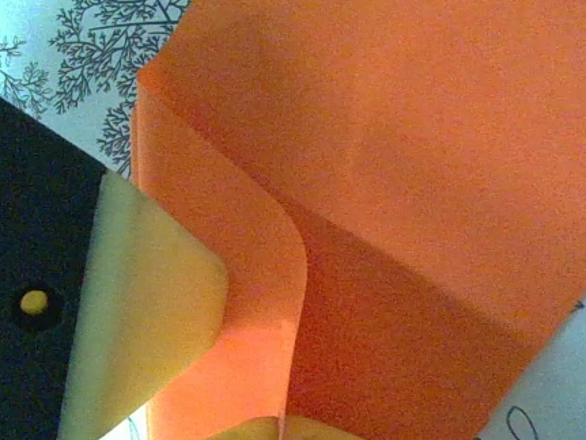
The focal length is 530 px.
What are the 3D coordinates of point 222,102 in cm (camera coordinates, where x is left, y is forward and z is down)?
(1.5, 11.1, -2.4)

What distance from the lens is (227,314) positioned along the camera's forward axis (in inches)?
3.98

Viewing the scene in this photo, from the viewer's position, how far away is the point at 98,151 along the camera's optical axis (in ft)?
0.42

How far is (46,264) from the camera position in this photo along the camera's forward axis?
60mm

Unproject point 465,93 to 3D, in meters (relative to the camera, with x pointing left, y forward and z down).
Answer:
(-0.028, 0.090, -0.021)

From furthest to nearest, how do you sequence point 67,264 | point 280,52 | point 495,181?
point 280,52, point 495,181, point 67,264

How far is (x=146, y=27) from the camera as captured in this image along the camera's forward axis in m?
0.13

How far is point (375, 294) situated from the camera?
91mm

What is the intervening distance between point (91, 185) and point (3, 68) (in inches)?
4.41

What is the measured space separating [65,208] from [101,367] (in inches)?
0.78

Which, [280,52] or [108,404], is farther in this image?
[280,52]

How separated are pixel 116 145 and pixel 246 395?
2.62 inches

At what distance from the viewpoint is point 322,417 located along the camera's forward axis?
92 millimetres

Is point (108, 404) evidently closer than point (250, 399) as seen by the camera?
Yes

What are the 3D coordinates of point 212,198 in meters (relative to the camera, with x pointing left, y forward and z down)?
(0.016, 0.107, -0.004)

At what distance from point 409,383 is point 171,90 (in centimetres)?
7.8

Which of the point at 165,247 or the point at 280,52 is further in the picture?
the point at 280,52

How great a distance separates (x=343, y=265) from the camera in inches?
3.71

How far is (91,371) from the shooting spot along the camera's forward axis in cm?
6.3

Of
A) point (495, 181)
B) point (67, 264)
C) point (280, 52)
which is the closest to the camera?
point (67, 264)

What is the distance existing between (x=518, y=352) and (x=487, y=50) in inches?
1.91

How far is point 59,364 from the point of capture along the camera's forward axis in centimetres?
6.1
